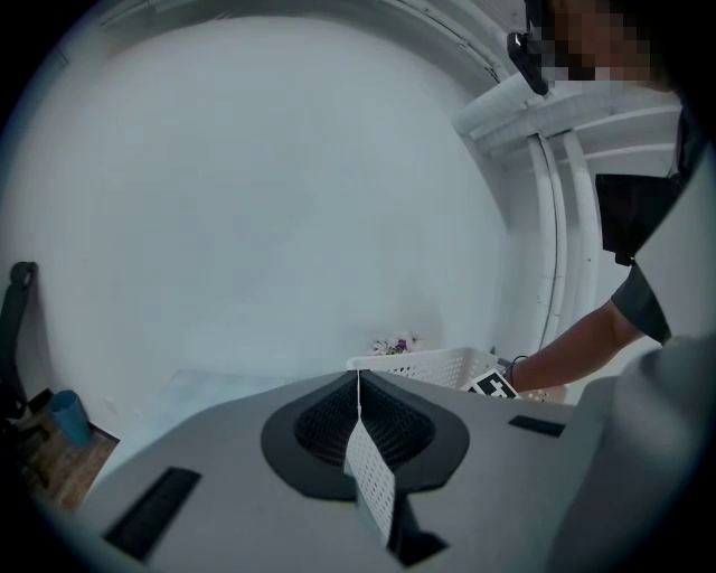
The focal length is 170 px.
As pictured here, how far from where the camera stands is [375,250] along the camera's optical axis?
55.5 centimetres

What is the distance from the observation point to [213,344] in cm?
41.3

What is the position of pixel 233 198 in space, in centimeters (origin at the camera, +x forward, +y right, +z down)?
(39.2, -36.3, -25.9)

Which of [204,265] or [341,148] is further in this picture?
[341,148]

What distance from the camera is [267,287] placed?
45.7 cm

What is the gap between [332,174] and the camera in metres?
0.479

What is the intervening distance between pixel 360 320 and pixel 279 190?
485mm

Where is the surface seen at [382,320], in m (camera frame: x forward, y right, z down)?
(0.594, 0.084, 0.118)

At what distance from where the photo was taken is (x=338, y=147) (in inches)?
18.58

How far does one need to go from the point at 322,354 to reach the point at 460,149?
1159mm

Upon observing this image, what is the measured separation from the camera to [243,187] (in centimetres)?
39.7

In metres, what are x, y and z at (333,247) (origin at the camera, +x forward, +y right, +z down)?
(0.509, -0.076, -0.123)

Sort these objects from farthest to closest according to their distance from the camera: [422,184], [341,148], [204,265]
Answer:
[422,184]
[341,148]
[204,265]

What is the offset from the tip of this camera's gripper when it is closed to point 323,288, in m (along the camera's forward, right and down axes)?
(0.403, -0.115, -0.052)

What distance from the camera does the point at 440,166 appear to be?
620 millimetres

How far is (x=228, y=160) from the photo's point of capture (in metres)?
0.366

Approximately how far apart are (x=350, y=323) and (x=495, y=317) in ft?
3.050

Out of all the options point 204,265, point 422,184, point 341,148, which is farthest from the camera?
point 422,184

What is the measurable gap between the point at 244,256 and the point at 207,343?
29.6 centimetres

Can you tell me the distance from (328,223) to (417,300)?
0.433 metres

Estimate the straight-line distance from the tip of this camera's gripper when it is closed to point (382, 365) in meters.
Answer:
0.252

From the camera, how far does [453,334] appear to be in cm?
74.0

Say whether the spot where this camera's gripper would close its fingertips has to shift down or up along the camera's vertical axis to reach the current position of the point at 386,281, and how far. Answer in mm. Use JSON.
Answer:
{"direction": "up", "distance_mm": 75}

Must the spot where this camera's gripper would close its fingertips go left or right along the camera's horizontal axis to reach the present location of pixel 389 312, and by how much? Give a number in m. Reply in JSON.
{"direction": "right", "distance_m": 0.105}

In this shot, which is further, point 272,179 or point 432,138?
point 432,138

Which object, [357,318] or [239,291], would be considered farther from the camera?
[357,318]

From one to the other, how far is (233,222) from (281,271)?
0.204m
